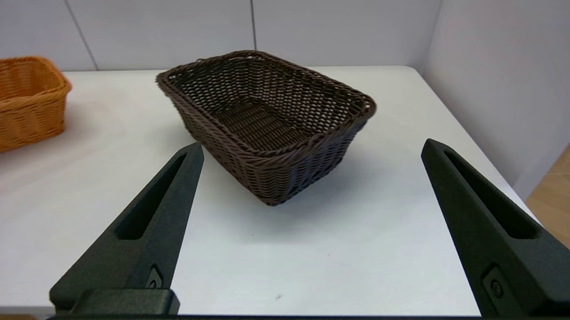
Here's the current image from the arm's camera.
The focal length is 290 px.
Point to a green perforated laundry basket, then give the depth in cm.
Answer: green perforated laundry basket not visible
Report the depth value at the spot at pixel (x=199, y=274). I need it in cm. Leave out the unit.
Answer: 28.7
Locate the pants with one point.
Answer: not visible
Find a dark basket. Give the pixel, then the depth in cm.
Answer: (x=267, y=120), 49.1 cm
